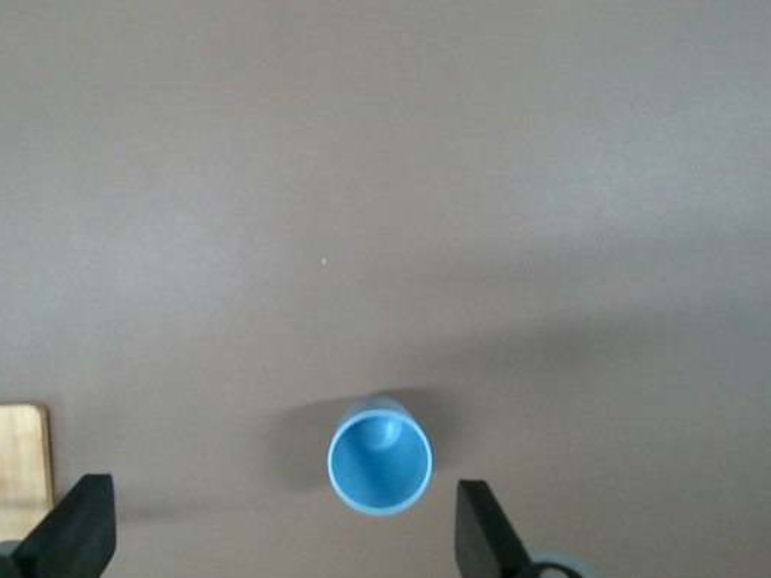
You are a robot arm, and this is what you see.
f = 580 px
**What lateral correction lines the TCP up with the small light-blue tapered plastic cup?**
right 6.3 centimetres

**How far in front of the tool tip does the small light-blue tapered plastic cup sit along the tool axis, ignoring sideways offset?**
36.8 centimetres

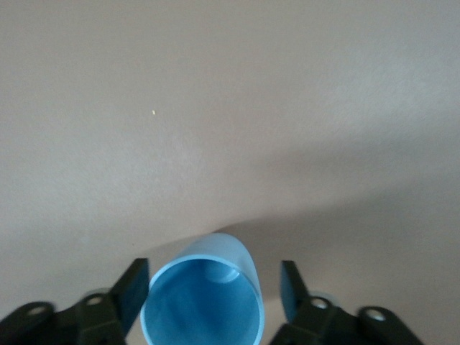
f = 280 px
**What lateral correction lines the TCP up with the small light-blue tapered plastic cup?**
left 1.5 centimetres

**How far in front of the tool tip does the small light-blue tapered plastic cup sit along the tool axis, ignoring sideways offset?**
7.6 centimetres

